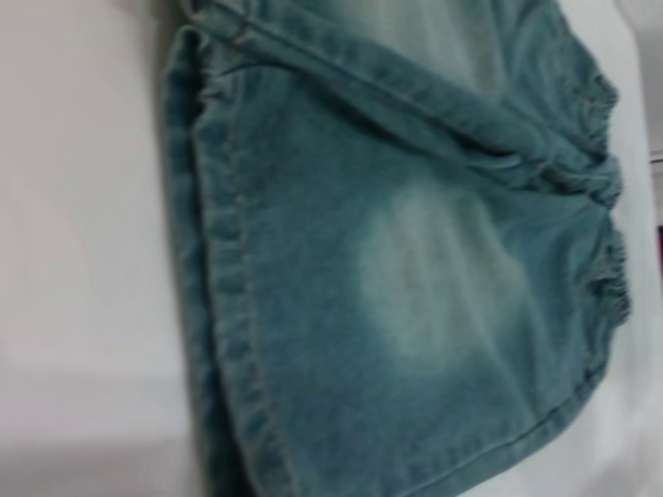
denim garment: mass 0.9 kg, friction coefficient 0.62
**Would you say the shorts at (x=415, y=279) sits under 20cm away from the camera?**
no

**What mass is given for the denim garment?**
0.9 kg

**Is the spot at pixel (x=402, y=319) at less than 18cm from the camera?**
no

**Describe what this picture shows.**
A pair of blue denim shorts with an elastic-looking gathered waist lies on a plain white surface.

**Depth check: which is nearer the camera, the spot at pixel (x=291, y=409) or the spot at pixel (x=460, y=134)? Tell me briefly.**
The spot at pixel (x=291, y=409) is closer to the camera.

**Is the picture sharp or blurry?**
It is blurry, with the fine details looking soft.

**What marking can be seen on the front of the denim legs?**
Pale faded patches

